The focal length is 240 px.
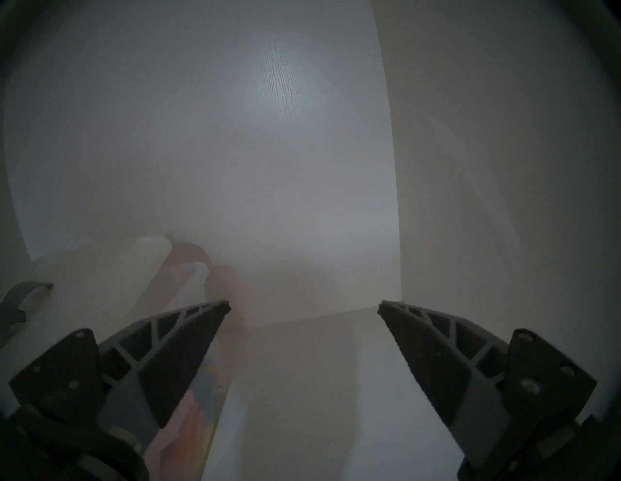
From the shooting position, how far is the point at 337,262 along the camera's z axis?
51.8cm

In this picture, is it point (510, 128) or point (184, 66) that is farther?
point (184, 66)

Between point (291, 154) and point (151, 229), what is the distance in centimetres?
33.6

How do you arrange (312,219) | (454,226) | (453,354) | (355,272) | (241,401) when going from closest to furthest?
(453,354) < (454,226) < (241,401) < (312,219) < (355,272)

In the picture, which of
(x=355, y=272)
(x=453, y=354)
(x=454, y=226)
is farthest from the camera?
(x=355, y=272)

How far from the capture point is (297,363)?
1.430ft

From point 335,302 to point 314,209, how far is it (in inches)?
8.97

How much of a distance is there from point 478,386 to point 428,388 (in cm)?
2.6

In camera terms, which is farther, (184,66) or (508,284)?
(184,66)

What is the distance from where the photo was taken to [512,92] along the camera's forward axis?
0.158m

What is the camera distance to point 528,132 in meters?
0.156

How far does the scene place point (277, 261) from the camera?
0.512 meters

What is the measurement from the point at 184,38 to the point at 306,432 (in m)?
0.683

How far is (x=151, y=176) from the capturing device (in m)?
0.443

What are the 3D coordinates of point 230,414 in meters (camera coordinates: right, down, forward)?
(-0.125, 0.289, 0.346)

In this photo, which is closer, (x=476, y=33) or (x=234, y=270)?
(x=476, y=33)

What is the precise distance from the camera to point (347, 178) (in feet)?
1.514

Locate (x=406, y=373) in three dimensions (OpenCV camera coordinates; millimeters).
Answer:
(166, 227, 365)

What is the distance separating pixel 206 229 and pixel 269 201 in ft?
0.480

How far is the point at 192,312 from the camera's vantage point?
89mm

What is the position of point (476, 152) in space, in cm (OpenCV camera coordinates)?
(18.2, -9.1, 23.0)

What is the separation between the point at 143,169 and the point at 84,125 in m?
0.176

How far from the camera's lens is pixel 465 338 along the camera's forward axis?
0.070 m
